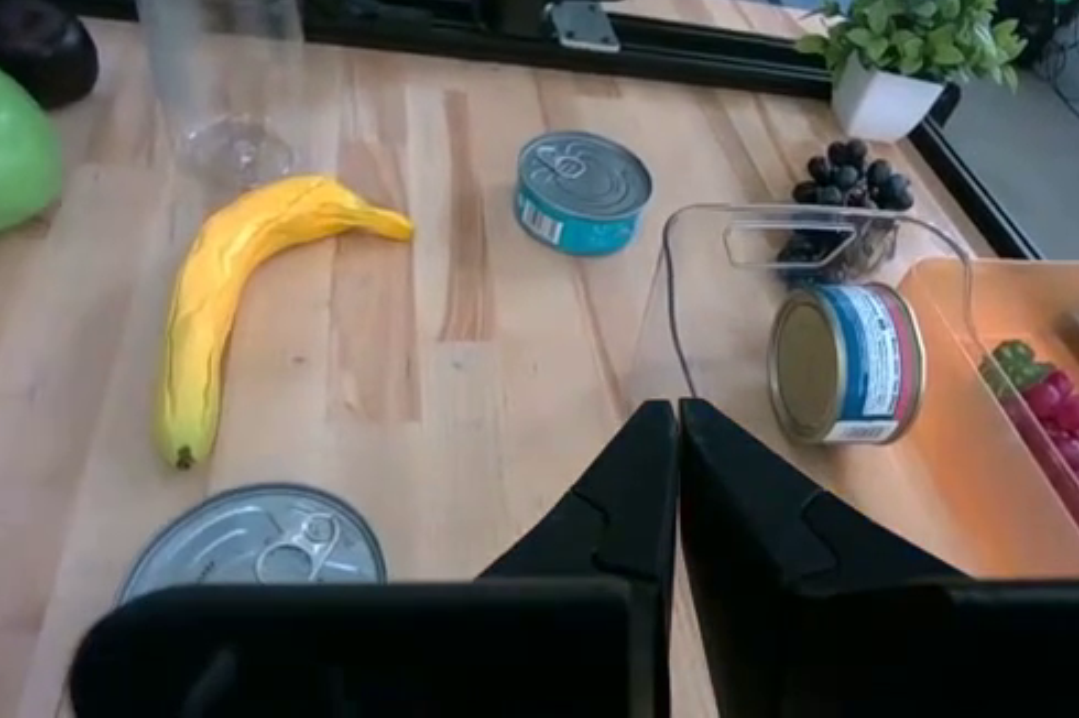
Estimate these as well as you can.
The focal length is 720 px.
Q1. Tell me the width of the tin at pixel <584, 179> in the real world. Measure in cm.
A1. I'd put it at 8.3 cm.

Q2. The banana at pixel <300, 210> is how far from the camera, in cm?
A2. Approximately 37.4 cm.

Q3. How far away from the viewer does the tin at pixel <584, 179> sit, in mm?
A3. The camera is 447 mm from the tin at pixel <584, 179>.

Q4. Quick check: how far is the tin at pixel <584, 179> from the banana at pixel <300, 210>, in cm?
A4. Somewhere around 16.5 cm.

